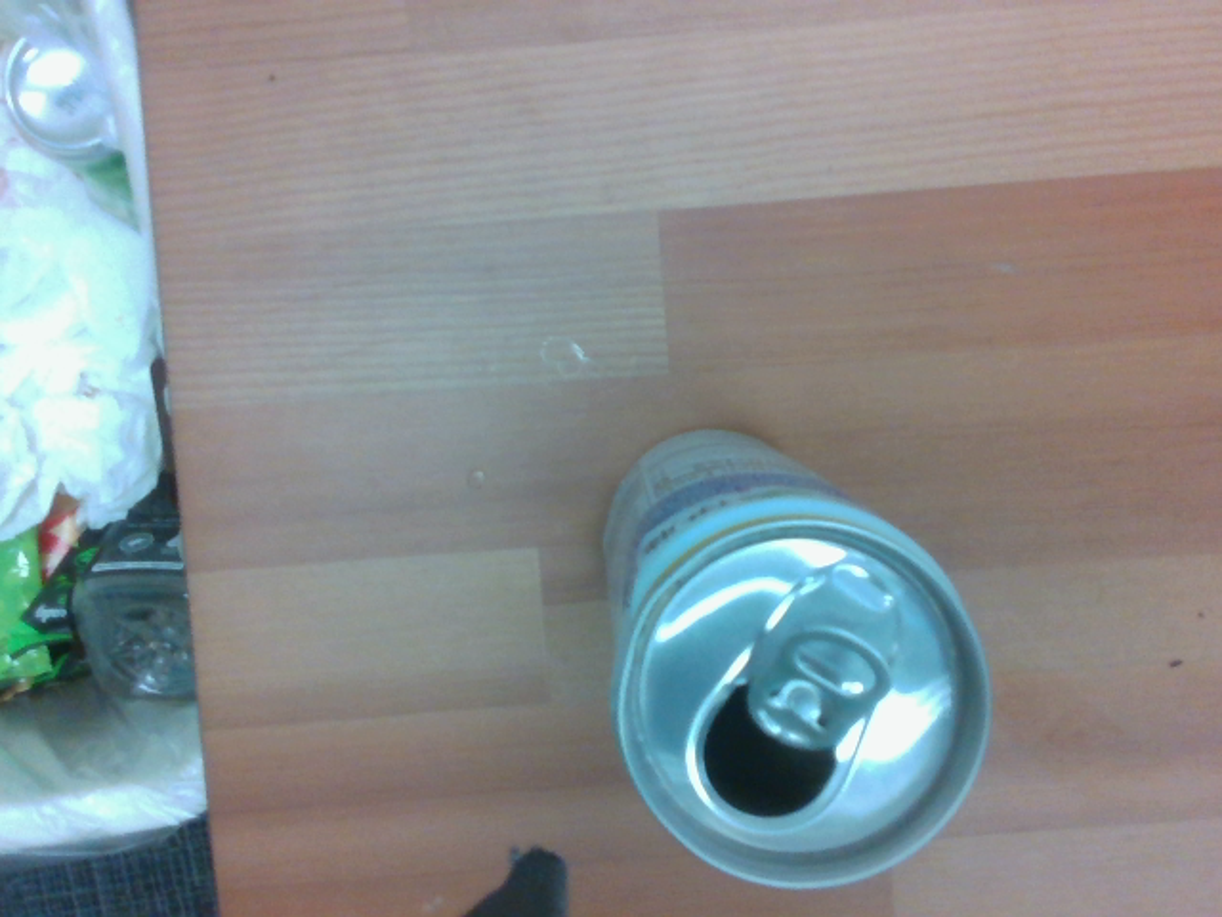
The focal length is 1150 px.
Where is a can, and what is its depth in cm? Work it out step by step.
Location: (799, 688)
Edge pixels: (615, 666), (981, 647)
Size in the image = √((981 − 615)² + (666 − 647)²) = 366 px
Physical size ≈ 5.3 cm
Distance = focal length × physical size ÷ size in the image = 1150 × 5.3 ÷ 366 = 16.7 cm
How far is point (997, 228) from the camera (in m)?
0.305
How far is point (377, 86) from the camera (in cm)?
30.2
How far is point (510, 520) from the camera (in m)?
0.309
